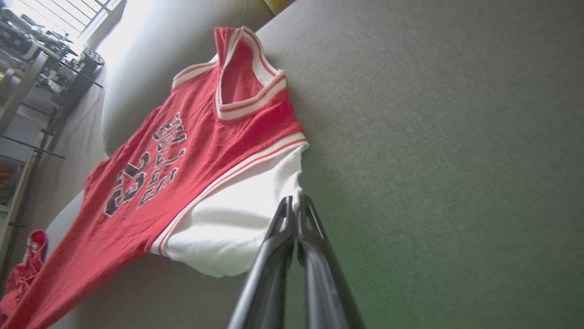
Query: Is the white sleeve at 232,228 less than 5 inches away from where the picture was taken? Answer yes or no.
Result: no
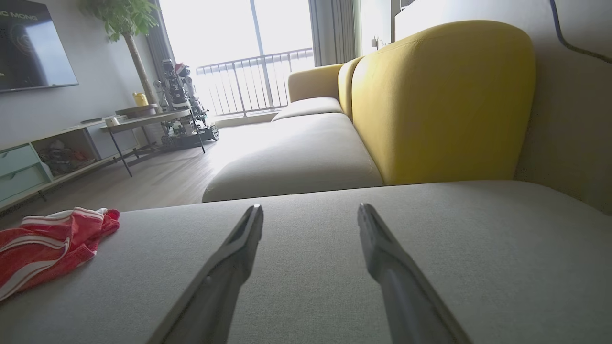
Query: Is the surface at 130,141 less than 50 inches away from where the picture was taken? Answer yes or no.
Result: no
